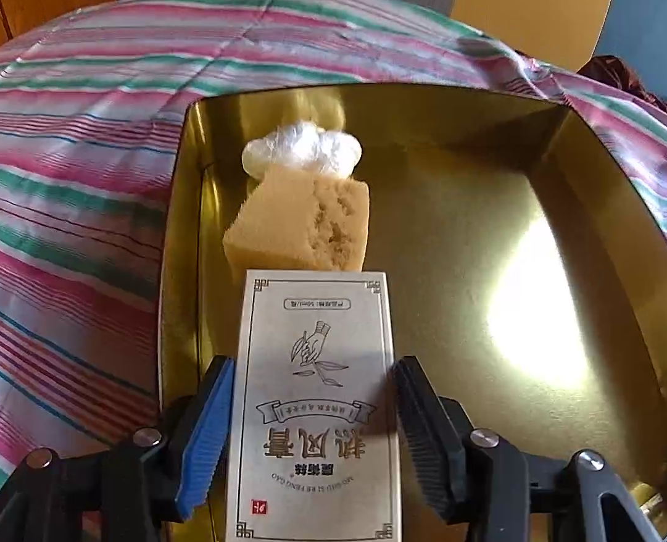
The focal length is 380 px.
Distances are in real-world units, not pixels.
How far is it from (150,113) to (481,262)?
265 millimetres

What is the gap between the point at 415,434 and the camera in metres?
0.09

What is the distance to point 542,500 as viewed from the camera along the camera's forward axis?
64mm

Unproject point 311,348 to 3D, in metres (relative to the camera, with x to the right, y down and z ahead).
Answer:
(-0.007, 0.025, 0.119)

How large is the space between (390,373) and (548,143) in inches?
9.70

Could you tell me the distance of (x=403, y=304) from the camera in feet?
0.63

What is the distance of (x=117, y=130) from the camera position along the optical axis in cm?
24.6

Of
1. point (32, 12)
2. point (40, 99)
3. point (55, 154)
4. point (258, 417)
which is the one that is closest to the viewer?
point (258, 417)

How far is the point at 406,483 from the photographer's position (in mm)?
148

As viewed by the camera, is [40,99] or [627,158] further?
[627,158]

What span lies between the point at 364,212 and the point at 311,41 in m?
0.25

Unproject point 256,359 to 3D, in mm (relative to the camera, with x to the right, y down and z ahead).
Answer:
(-24, 28, 117)

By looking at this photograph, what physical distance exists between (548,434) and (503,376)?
0.139 feet

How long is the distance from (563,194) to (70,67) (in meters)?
0.50

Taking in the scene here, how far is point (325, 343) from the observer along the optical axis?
121 mm

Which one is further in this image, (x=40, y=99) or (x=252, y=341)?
(x=40, y=99)

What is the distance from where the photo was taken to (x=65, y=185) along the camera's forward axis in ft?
0.71

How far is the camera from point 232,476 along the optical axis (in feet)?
0.31

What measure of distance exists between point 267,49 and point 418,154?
18.9 centimetres

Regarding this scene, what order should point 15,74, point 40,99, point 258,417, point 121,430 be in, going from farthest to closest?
point 15,74
point 40,99
point 121,430
point 258,417

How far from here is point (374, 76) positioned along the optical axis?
303mm

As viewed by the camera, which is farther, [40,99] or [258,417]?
[40,99]

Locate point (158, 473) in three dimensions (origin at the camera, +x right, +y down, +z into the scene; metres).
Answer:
(-0.037, 0.044, 0.067)
